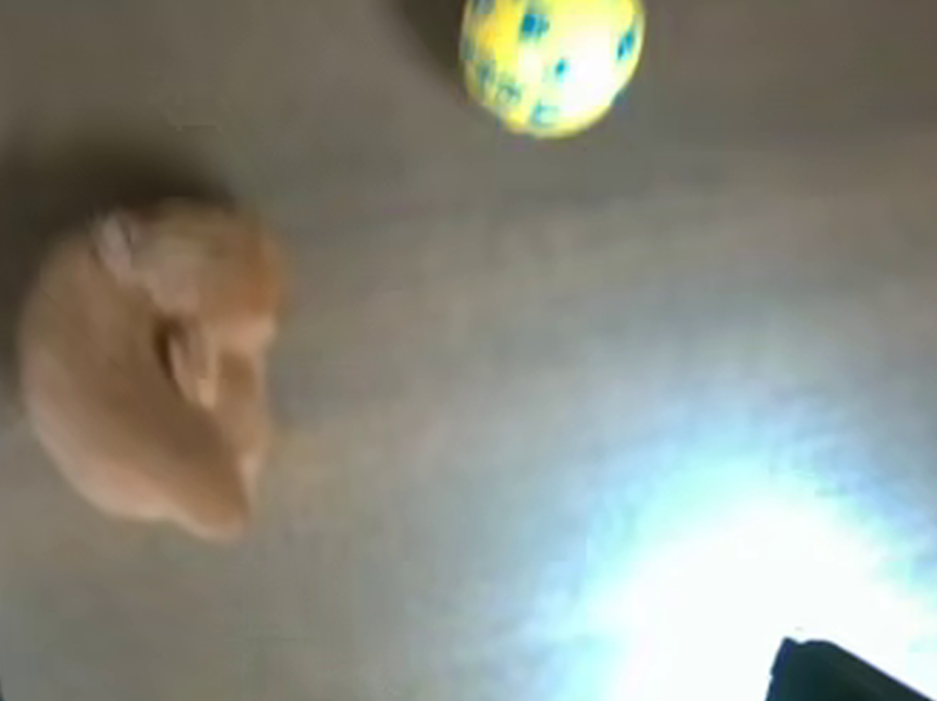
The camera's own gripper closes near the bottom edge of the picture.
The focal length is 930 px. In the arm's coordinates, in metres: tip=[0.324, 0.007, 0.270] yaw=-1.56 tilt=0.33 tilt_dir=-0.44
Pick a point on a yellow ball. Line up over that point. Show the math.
Yellow ball: pixel (553, 27)
Where the gripper would land: (294, 337)
Error right in the image ≈ 0.084 m
Error up in the image ≈ 0.112 m
Image right, in the arm's axes = (cos(yaw), sin(yaw)) = (cos(-1.56), sin(-1.56)) = (0.011, -1.000)
Image up, in the arm's axes = (-sin(yaw), cos(yaw)) = (1.000, 0.011)
Move = error right × image right + error up × image up = 0.084 × (0.011, -1.000) + 0.112 × (1.000, 0.011) = (0.113, -0.083) m
Target = tip + move = (0.324, 0.007) + (0.113, -0.083) = (0.437, -0.076) m
Distance to move = √(0.113² + (-0.083)²) = 0.140 m
Lined up before moving (within 0.02 m)? 0.140 ≥ 0.02, so no
